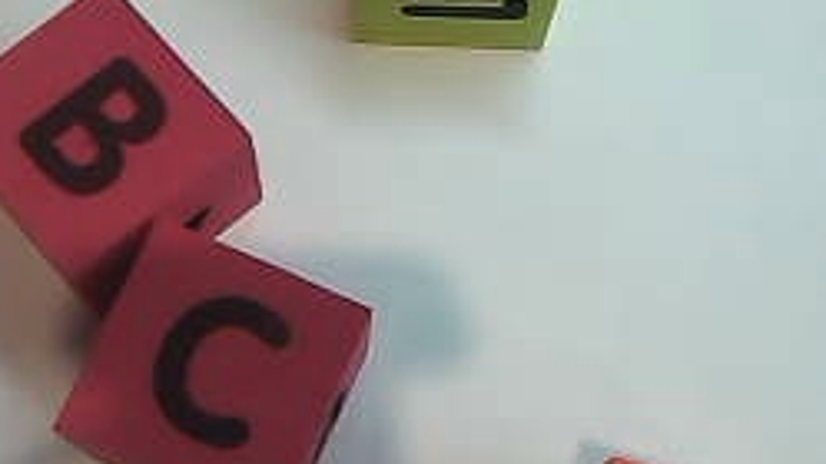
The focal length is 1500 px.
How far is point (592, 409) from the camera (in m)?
0.366
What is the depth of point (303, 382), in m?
0.314
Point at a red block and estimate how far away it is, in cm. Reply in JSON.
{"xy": [84, 124], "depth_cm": 32.7}
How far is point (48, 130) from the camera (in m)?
0.326
